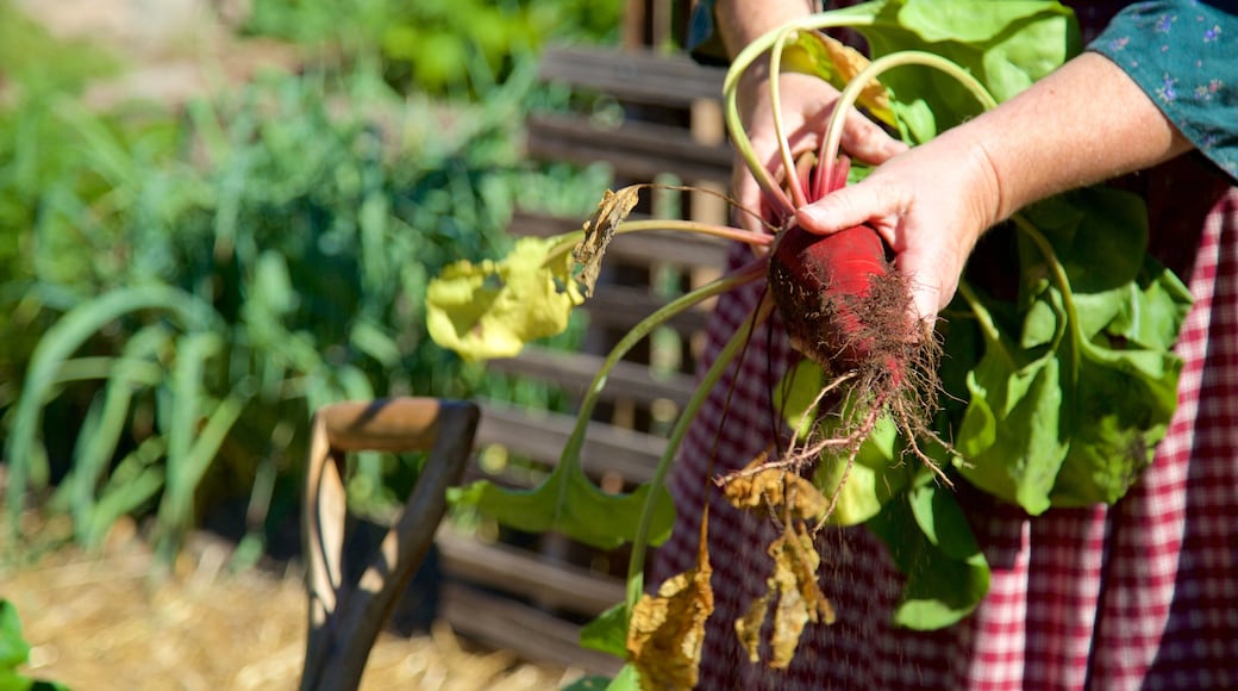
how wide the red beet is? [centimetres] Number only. 8.4
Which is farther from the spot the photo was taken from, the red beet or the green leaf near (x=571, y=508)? green leaf
